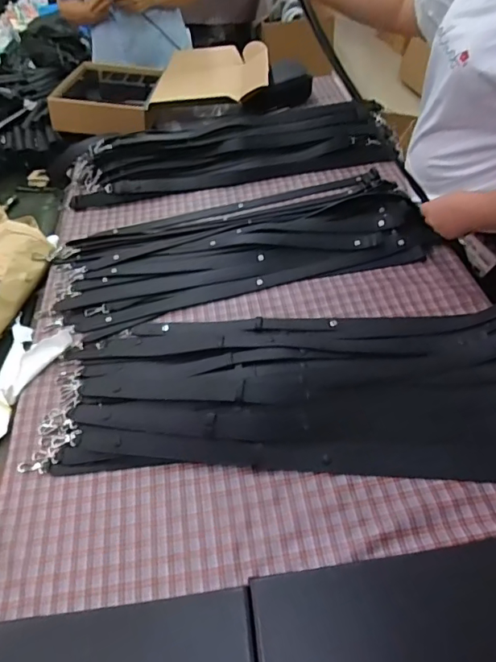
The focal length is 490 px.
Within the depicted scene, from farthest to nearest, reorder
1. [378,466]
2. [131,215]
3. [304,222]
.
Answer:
[131,215] > [304,222] > [378,466]

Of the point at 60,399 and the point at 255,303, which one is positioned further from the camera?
the point at 255,303

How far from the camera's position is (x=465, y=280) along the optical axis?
2.816 ft

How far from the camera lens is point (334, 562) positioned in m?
0.584

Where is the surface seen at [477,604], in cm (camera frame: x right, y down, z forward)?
(24.0, 28.5, 51.3)

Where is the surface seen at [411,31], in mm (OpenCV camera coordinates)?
(312, -571, 938)

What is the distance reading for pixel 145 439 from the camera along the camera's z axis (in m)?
0.690

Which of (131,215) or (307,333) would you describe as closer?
(307,333)

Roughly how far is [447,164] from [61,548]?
32.90 inches

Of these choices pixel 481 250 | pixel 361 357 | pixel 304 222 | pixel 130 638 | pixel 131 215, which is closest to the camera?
pixel 130 638

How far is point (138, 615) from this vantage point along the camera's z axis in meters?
0.567

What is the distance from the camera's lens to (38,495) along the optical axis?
0.672m

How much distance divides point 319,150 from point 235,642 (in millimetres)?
1006

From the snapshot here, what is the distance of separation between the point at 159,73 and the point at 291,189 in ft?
2.197

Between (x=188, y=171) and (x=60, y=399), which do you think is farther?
(x=188, y=171)

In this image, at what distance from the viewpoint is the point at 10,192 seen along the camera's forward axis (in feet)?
4.174

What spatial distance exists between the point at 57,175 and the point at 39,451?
2.717 feet

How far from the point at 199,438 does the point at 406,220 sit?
22.55 inches

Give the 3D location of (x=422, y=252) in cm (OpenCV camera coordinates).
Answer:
(32.5, -14.6, 91.8)

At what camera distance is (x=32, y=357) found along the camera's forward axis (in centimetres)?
81.3

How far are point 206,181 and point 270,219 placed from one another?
245mm

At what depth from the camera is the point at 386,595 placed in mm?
531

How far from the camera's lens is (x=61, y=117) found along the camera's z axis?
4.169 ft
